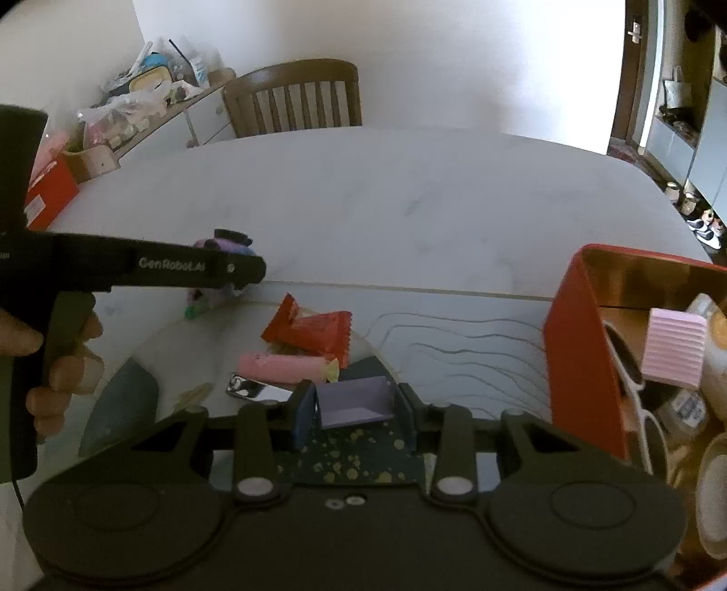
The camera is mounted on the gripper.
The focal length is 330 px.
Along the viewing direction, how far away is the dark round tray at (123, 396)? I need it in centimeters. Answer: 20.1 cm
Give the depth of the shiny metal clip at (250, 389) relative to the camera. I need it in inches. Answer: 7.3 in
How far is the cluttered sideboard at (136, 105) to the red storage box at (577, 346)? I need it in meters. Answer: 0.943 m
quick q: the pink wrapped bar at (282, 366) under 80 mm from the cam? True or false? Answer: false
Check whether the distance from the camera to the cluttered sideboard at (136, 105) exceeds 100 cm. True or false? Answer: false
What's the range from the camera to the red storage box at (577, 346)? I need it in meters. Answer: 0.137 m
